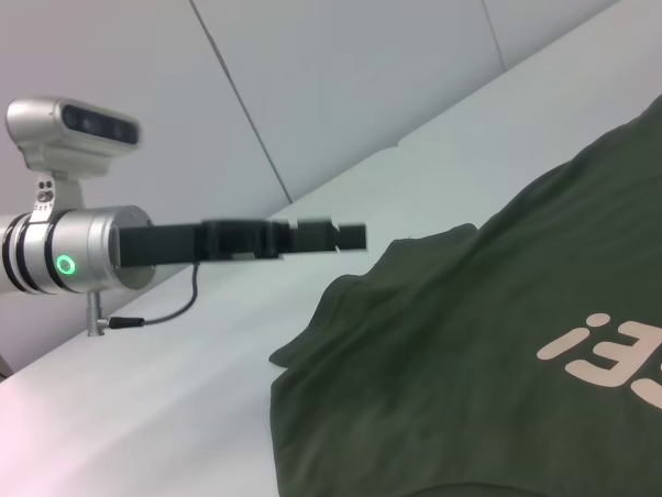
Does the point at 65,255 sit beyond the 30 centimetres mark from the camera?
yes
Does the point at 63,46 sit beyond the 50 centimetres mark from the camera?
yes
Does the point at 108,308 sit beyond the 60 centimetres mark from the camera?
yes
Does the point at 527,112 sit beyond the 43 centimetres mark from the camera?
yes
